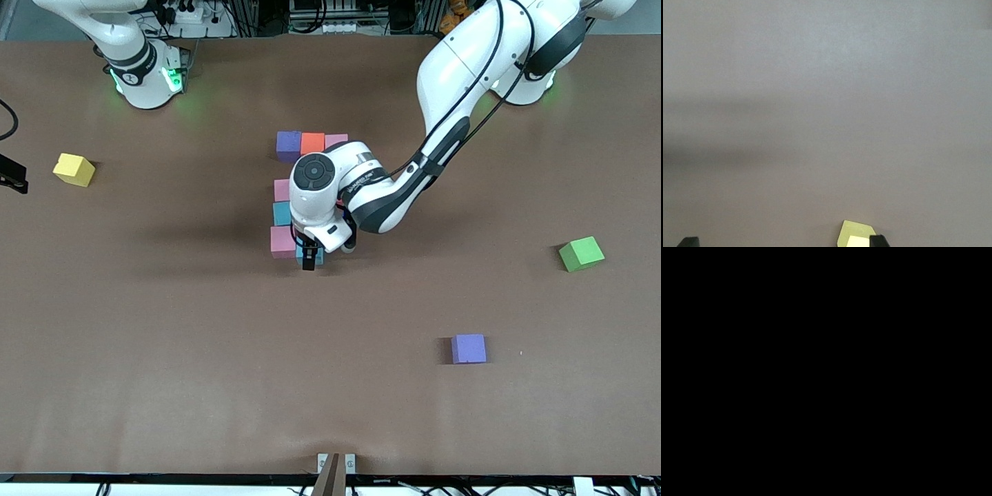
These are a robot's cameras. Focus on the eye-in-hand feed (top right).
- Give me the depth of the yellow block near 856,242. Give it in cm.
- Maybe 55.9 cm.
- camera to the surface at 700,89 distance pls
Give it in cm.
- That's 51.6 cm.
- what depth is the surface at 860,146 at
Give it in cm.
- 58.1 cm or so.
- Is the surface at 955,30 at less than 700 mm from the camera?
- yes
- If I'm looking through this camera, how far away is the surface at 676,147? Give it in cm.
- It's about 52.9 cm away.
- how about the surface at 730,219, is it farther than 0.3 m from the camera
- yes
